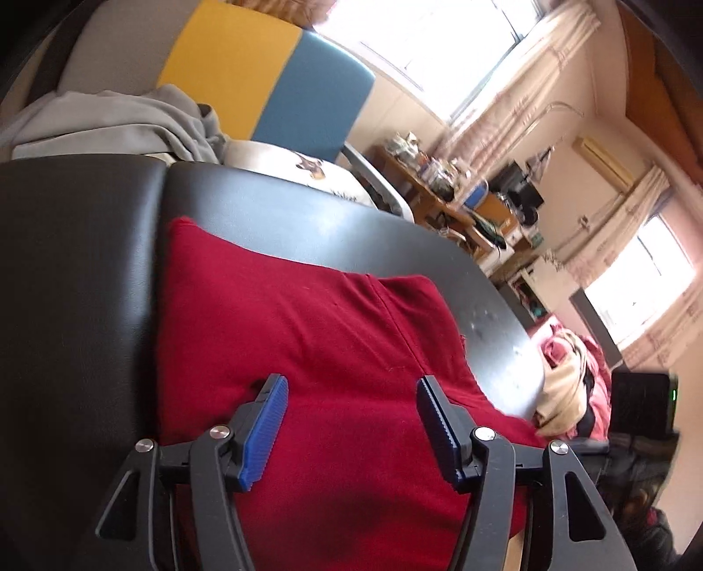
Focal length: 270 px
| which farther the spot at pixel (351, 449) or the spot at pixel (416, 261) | the spot at pixel (416, 261) |
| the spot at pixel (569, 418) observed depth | 72.9 centimetres |
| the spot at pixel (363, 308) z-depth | 19.4 centimetres |
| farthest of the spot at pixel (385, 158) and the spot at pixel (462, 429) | the spot at pixel (385, 158) |
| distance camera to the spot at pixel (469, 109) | 124.5 centimetres |
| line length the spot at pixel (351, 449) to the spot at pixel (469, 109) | 188.0 centimetres |
